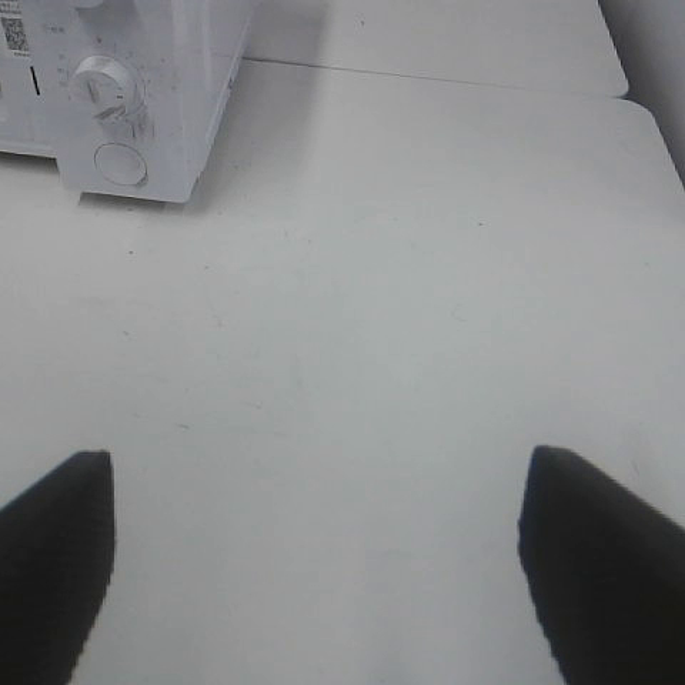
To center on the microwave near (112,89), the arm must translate left.
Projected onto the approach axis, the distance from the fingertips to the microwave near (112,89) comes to 36.2 cm.
